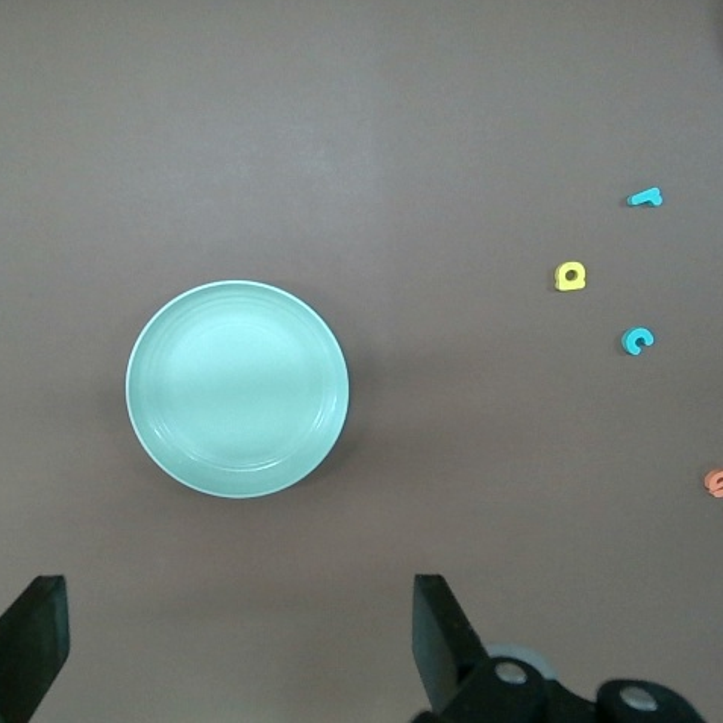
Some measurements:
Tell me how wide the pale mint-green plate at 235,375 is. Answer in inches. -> 7.7 inches
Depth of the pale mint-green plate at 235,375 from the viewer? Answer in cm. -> 53.8 centimeters
